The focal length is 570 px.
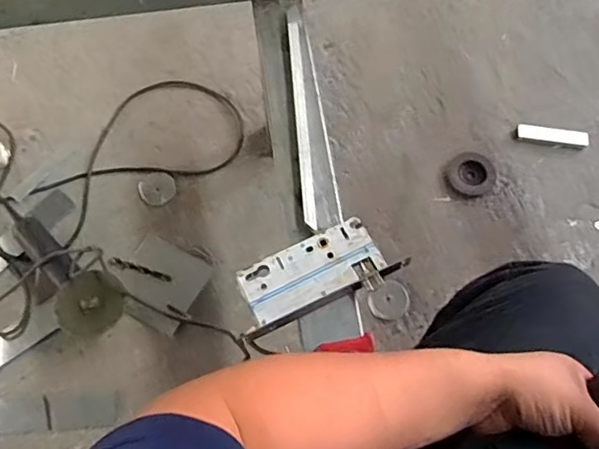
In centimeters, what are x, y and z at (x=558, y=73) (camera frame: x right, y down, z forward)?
(57.9, -33.9, 128.1)

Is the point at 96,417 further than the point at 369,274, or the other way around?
the point at 96,417

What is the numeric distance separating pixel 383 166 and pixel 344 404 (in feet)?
2.806

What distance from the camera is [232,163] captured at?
120.2 centimetres

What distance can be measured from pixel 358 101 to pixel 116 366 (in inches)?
29.06

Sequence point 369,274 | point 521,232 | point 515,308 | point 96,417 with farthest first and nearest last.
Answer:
1. point 521,232
2. point 96,417
3. point 369,274
4. point 515,308

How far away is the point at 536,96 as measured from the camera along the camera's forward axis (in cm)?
126.1

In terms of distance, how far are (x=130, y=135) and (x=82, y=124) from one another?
0.108 metres

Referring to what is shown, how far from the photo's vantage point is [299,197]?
77.0cm

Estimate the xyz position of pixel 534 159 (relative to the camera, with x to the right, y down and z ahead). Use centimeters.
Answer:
(48.5, -13.4, 118.1)

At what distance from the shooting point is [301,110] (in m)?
0.814

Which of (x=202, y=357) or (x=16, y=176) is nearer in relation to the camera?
(x=202, y=357)

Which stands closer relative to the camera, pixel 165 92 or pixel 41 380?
pixel 41 380

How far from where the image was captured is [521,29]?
132.5 centimetres

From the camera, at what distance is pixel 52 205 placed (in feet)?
3.765

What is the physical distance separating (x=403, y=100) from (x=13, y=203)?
33.19 inches

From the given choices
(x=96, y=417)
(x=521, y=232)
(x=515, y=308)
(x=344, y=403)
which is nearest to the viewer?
(x=344, y=403)

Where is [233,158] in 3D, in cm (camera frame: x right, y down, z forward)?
(-14.0, -14.0, 120.6)

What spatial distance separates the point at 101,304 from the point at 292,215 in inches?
16.42

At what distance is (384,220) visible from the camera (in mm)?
1144

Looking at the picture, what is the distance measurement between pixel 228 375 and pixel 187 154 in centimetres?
88.3

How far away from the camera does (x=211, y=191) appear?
3.845ft

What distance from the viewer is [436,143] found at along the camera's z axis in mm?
1209
